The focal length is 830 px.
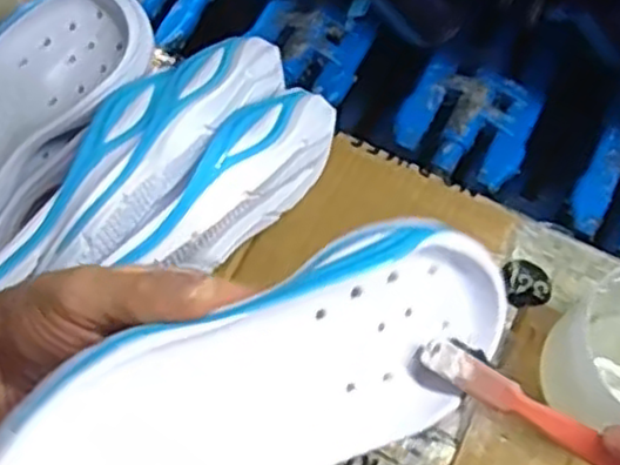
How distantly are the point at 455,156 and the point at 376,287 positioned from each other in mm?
284

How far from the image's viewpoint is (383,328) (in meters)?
0.346

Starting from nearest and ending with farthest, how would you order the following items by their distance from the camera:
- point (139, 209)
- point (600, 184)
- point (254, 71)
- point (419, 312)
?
point (419, 312) < point (139, 209) < point (254, 71) < point (600, 184)

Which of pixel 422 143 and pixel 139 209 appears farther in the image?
pixel 422 143

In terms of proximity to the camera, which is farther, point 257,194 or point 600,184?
point 600,184

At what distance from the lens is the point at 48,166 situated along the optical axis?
52.1 centimetres

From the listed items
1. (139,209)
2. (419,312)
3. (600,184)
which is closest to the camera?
(419,312)

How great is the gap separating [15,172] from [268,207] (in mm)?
159

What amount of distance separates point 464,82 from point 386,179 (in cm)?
12.7

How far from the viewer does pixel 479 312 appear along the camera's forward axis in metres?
0.358

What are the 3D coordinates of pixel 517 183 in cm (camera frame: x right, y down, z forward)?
(19.9, -4.9, 81.6)

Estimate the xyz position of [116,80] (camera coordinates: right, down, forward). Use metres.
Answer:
(-0.117, -0.092, 0.492)

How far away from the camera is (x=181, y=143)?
467 mm

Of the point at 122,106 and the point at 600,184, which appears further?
the point at 600,184

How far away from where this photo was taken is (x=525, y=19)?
0.640 metres

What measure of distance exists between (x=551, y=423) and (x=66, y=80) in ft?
1.153

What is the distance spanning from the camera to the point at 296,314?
1.057ft

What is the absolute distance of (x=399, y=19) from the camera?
2.071 feet

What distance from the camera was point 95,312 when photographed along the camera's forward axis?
31.1 centimetres

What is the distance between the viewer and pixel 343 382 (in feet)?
1.099

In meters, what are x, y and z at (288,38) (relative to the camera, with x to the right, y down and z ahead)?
(-0.018, -0.154, 0.647)

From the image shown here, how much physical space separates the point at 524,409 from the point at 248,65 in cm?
26.9

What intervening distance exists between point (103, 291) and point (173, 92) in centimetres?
20.6
